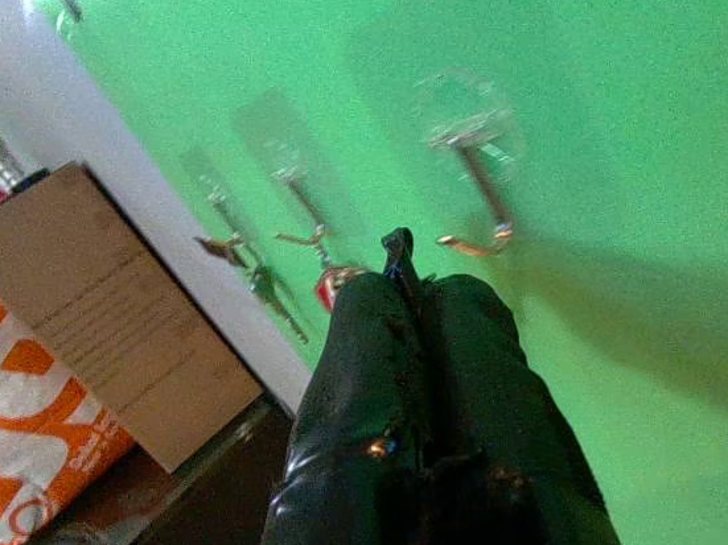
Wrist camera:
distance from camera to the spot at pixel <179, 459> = 70.8 centimeters
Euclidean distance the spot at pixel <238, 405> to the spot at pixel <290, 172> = 60.7 centimeters
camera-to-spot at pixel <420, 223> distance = 13.7 centimeters
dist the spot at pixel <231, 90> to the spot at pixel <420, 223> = 8.3 centimeters
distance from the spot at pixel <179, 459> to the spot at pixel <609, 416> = 68.8 centimeters
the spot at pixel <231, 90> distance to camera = 17.3 centimeters
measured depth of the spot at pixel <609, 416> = 12.8 centimeters
